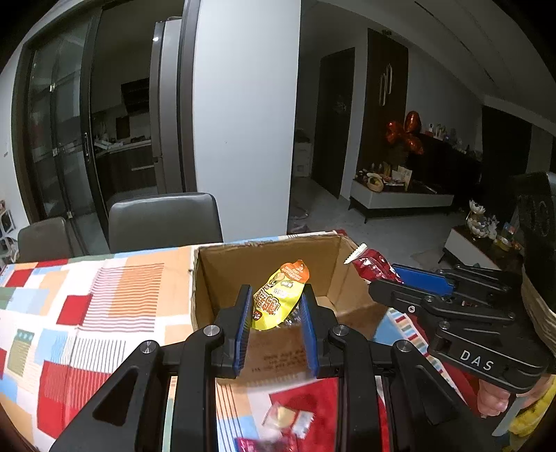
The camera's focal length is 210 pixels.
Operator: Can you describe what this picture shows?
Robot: Black robot arms are working around a brown box on a striped cloth, with colourful packets nearby and tall white and dark panels in the room behind.
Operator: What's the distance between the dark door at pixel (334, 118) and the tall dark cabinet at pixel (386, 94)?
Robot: approximately 0.90m
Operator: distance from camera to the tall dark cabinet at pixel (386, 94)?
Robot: approximately 1.74m
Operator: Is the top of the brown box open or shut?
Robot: The top of the box is open.
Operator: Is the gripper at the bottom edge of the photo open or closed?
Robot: It is open.
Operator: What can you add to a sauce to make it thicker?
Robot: Cornstarch mixed with cold water.
